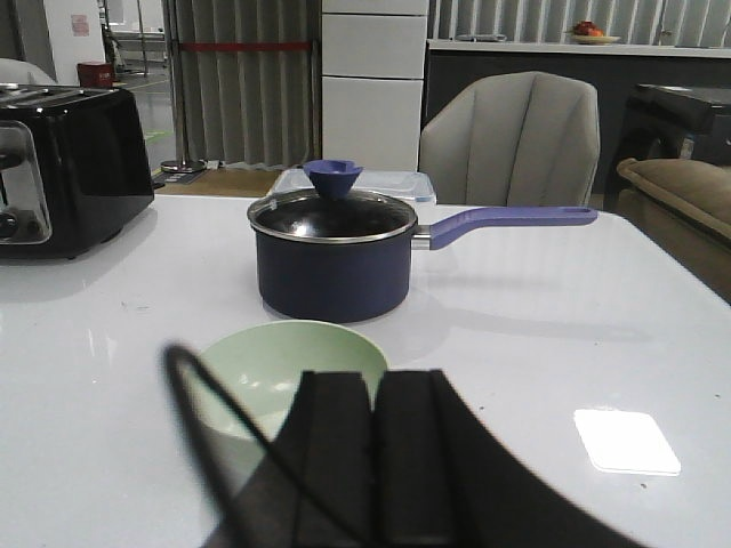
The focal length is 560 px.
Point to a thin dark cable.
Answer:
[199, 433]

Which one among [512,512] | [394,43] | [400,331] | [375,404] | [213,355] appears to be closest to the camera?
[512,512]

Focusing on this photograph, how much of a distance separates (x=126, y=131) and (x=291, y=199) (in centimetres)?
30.7

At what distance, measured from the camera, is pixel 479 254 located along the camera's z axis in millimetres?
718

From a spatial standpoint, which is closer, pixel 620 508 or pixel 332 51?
pixel 620 508

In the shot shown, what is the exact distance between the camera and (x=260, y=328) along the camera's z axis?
0.424 metres

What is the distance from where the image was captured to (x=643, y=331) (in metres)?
0.544

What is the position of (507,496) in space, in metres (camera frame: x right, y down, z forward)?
(0.020, 0.032, 0.076)

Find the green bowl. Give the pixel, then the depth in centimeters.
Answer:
(280, 371), 42.9 centimeters

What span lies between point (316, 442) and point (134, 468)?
322 mm

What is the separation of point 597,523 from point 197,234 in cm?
73.3

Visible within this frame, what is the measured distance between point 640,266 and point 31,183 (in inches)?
27.80

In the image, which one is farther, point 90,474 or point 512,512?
point 90,474

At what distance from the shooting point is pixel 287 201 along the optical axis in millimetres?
587

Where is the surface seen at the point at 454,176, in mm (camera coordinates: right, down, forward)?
(262, -239, 1596)

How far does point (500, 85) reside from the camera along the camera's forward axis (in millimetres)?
1565

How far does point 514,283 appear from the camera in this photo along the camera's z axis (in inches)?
25.06

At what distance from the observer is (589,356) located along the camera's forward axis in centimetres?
49.8

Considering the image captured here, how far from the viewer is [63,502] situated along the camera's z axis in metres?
0.335
